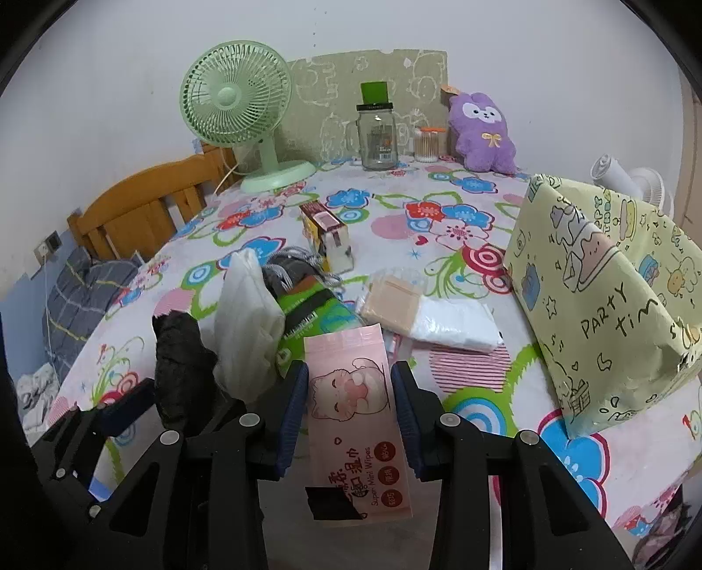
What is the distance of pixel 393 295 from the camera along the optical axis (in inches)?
6.21

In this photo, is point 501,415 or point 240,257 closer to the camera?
point 501,415

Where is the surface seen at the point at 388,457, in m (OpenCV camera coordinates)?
(0.016, 0.063, 0.095)

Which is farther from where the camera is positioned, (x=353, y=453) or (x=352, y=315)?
(x=352, y=315)

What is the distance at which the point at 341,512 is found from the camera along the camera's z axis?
0.086 m

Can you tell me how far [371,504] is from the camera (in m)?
0.087

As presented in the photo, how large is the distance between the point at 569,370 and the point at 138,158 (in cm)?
103.3

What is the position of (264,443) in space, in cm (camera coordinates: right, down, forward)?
(-2.5, 4.2, 7.0)

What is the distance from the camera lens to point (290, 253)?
0.712 feet

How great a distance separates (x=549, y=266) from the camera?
132 millimetres

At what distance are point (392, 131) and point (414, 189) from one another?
0.153 metres

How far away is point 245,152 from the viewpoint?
1.946 feet

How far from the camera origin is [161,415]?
11.8 cm

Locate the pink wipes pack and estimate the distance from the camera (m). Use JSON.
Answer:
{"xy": [356, 421], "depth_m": 0.104}

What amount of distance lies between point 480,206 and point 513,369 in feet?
0.860

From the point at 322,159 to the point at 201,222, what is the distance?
345 millimetres

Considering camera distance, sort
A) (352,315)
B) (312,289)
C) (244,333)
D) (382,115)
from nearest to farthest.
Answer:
1. (244,333)
2. (352,315)
3. (312,289)
4. (382,115)

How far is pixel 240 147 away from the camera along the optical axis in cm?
58.3
